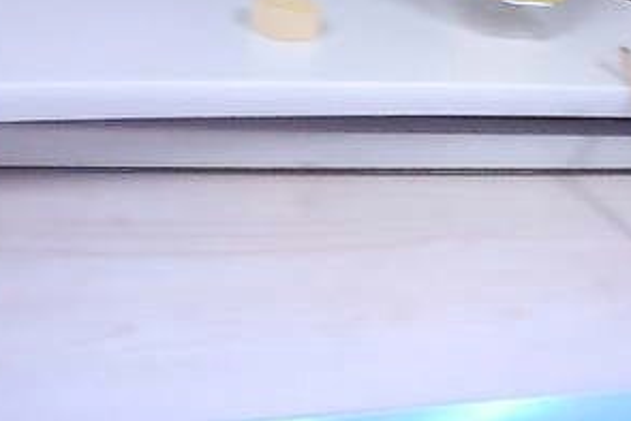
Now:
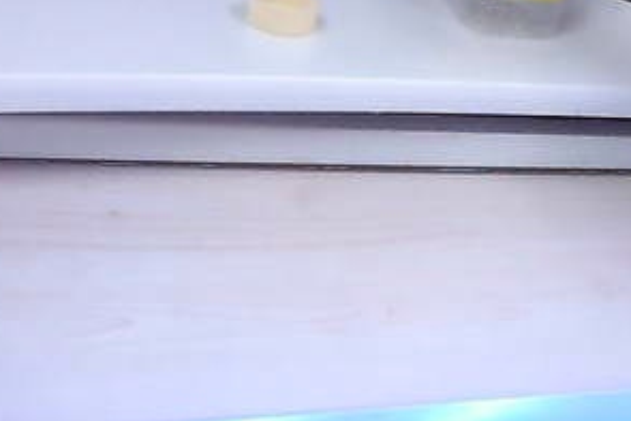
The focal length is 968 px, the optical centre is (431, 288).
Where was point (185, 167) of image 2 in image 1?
[189, 173]
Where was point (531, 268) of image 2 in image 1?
[537, 269]
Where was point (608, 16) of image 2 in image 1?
[612, 15]
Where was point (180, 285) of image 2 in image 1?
[186, 291]
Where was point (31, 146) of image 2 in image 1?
[35, 154]
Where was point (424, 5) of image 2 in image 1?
[427, 7]
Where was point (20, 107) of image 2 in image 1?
[24, 115]
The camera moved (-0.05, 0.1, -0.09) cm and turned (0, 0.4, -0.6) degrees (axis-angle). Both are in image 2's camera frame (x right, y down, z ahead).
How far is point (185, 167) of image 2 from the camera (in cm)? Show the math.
Same point in image 1: (189, 173)
Lens distortion: small
Without the rotation = (189, 173) rotated by (0, -0.4, 0.6) degrees = (183, 170)
Shift in y = 170 - 167 = 3 px, too small to triangulate
Depth ≈ 46.1 cm
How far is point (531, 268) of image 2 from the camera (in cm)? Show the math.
Same point in image 1: (537, 269)
Lens distortion: small
Without the rotation = (537, 269) rotated by (0, -0.4, 0.6) degrees = (530, 270)
Shift in y = 270 - 268 = 2 px, too small to triangulate
Depth ≈ 45.5 cm
